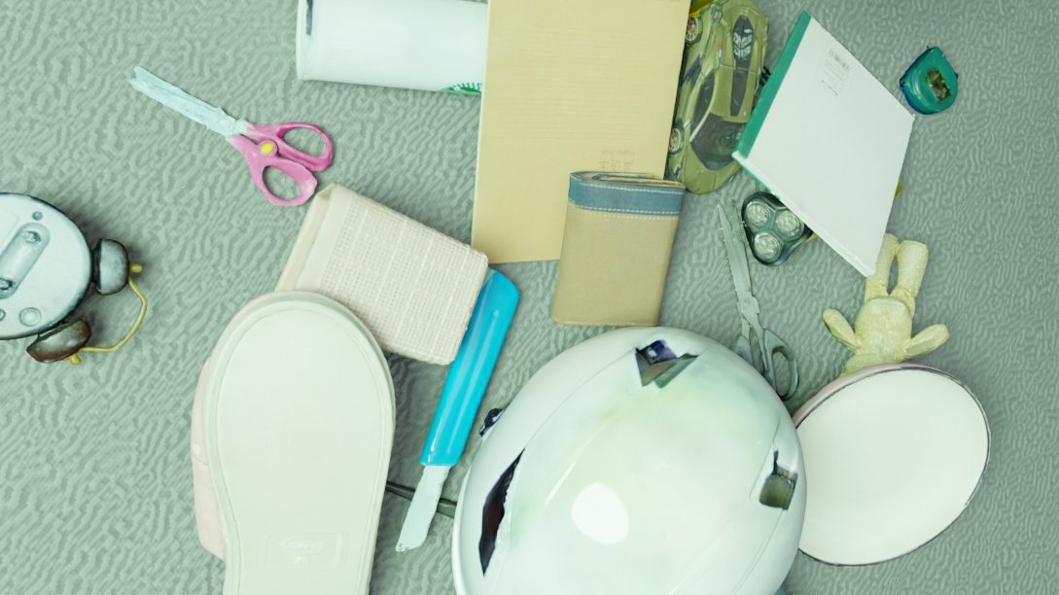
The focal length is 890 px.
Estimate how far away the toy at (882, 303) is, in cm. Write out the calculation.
Edge pixels: (886, 234), (917, 356)
Physical span across the view ≈ 11.0 cm
Apparent span = √((917 - 886)² + (356 - 234)²) = 126 px
Depth = focal length · physical span / apparent span = 890 · 11.0 / 126 = 77.7 cm
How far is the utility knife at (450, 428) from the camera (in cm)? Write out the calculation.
Edge pixels: (504, 274), (400, 552)
Physical span across the view ≈ 20.8 cm
Apparent span = √((504 - 400)² + (552 - 274)²) = 297 px
Depth = focal length · physical span / apparent span = 890 · 20.8 / 297 = 62.3 cm
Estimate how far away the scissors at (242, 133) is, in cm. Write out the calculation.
Edge pixels: (130, 84), (333, 151)
Physical span across the view ≈ 14.0 cm
Apparent span = √((333 - 130)² + (151 - 84)²) = 214 px
Depth = focal length · physical span / apparent span = 890 · 14.0 / 214 = 58.2 cm
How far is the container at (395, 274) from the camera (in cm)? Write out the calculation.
Edge pixels: (296, 237), (470, 320)
Physical span across the view ≈ 12.6 cm
Apparent span = √((470 - 296)² + (320 - 237)²) = 193 px
Depth = focal length · physical span / apparent span = 890 · 12.6 / 193 = 58.1 cm
